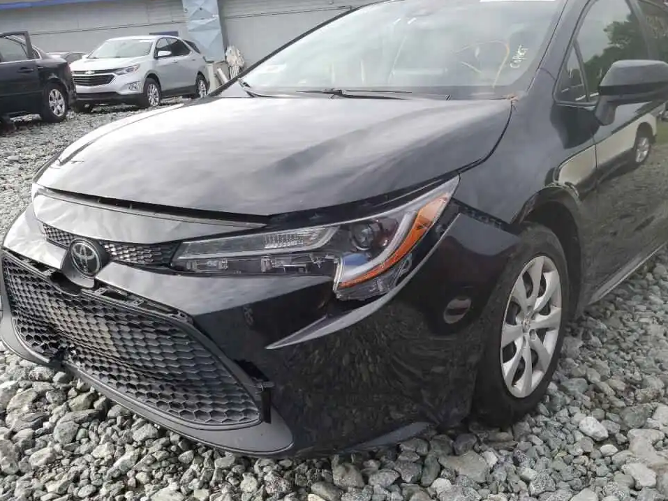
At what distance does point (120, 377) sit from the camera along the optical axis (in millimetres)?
2335

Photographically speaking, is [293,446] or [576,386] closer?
[293,446]

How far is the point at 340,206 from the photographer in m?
2.03

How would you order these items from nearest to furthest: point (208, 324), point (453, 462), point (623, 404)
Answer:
point (208, 324) < point (453, 462) < point (623, 404)

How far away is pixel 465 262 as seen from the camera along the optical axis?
2177 millimetres

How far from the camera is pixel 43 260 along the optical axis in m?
2.37

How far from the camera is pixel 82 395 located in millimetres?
2995

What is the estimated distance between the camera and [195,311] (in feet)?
6.52

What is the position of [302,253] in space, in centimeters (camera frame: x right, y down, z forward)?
(-9, 1, 201)

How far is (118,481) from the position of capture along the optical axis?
2.48 meters

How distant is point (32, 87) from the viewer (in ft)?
38.1

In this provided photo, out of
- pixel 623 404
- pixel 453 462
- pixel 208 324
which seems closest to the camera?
pixel 208 324

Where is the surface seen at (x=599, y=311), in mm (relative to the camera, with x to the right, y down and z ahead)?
(1409, 323, 3767)

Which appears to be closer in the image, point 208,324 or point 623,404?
point 208,324

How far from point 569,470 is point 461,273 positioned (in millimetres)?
848

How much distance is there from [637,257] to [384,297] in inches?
80.3

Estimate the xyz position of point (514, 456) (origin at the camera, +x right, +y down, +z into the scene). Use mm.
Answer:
(633, 722, 2492)

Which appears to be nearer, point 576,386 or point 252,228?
point 252,228

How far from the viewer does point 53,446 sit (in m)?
2.69

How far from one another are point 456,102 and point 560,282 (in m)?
0.78

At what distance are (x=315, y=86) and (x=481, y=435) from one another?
5.49 ft

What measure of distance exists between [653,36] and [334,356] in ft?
9.61

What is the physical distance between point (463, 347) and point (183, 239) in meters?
0.90
